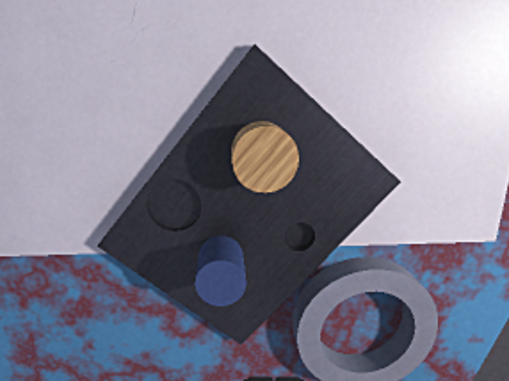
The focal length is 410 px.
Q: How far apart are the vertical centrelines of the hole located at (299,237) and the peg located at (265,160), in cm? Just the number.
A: 7.0
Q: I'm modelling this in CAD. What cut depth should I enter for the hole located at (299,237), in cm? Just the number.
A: 0.9
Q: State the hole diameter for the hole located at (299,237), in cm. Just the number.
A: 2.3
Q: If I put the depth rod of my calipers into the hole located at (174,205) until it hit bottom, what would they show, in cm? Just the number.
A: 0.6
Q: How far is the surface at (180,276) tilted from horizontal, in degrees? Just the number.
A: 0
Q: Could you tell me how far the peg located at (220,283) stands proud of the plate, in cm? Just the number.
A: 4.4
